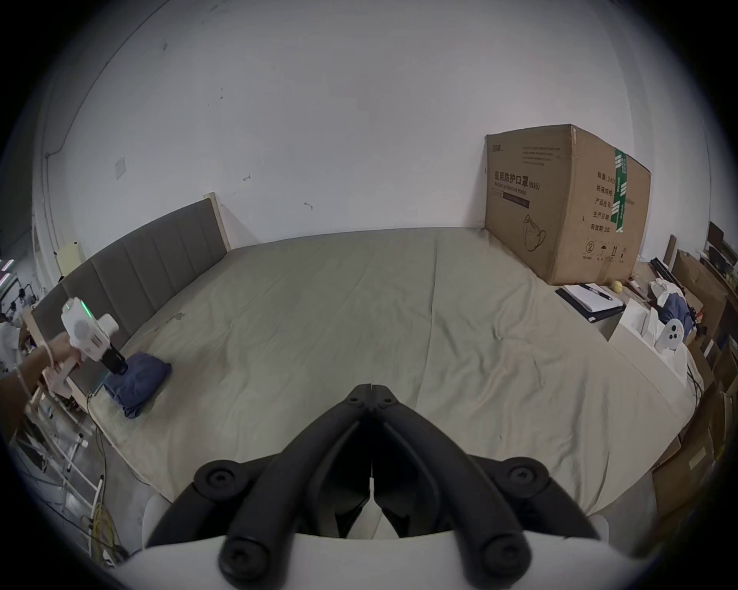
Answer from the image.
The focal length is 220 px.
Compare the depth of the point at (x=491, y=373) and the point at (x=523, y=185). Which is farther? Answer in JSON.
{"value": "point at (x=523, y=185)"}

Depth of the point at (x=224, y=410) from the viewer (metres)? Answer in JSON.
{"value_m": 0.298}

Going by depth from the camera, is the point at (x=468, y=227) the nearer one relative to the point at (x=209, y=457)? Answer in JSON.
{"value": false}

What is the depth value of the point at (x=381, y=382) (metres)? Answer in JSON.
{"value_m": 0.347}

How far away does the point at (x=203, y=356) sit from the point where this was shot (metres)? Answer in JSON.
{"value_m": 0.415}

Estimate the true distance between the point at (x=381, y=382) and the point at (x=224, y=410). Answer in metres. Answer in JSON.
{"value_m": 0.289}

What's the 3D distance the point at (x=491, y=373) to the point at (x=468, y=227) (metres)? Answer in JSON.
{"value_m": 0.946}

